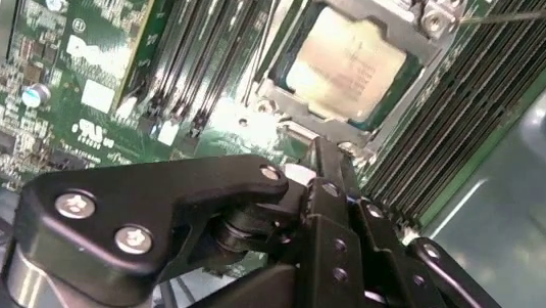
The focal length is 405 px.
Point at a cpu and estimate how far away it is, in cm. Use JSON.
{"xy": [350, 63], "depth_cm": 17.9}
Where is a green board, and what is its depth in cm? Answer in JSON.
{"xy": [77, 44], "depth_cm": 18.0}
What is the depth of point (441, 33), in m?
0.178
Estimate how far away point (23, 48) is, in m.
0.180
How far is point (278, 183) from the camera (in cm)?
11.4
